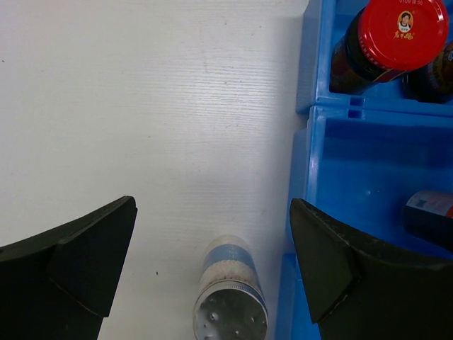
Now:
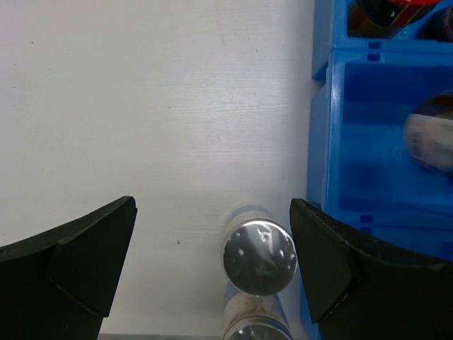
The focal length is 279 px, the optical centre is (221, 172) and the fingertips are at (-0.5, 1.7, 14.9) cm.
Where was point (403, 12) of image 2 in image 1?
[385, 74]
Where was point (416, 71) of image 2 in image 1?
[396, 128]
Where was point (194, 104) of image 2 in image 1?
[174, 134]
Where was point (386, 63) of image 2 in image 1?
[367, 120]
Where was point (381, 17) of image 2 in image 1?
[365, 72]
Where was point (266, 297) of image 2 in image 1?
out of view
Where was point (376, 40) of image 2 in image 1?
[358, 96]
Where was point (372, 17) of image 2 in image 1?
[356, 70]
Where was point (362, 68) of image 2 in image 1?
[342, 123]
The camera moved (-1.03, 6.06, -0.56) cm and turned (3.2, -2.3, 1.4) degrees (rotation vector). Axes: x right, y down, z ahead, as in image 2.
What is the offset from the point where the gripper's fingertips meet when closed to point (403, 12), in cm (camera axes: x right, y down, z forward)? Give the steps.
Same point in image 1: (385, 74)
Lens distortion: small
With the camera's turn undone = (385, 74) rotated by (-3.2, 2.3, -1.4) degrees = (395, 85)
Parallax in y = 85 - 12 = 73 px
Pixels from centre = 85 - 172 = -87 px
Depth = (focal length * move down - pixels from centre * move ahead) / parallax = (279 * 6.06 - (-87) * (-0.56)) / 73 = (1690.74 - 48.72) / 73 = 1642.02 / 73 = 22.5 cm
Right of the camera: about 14.9 cm
Down from the camera: about -13.1 cm
Offset = (right, down, depth) - fingertips = (14.9, -13.1, 22.5) - (-0.5, 1.7, 14.9) = (15.4, -14.8, 7.6) cm
If I closed now, would that point be between the fingertips? no
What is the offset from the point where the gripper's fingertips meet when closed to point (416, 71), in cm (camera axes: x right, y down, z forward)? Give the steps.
Same point in image 1: (396, 128)
Lens distortion: small
With the camera's turn undone = (396, 128) rotated by (-3.2, 2.3, -1.4) degrees = (410, 138)
Parallax in y = 138 - 71 = 67 px
Pixels from centre = 138 - 172 = -34 px
Depth = (focal length * move down - pixels from centre * move ahead) / parallax = (279 * 6.06 - (-34) * (-0.56)) / 67 = (1690.74 - 19.04) / 67 = 1671.7 / 67 = 25.0 cm
Right of the camera: about 17.8 cm
Down from the camera: about -9.1 cm
Offset = (right, down, depth) - fingertips = (17.8, -9.1, 25.0) - (-0.5, 1.7, 14.9) = (18.3, -10.8, 10.1) cm
If I closed now, would that point be between the fingertips? no
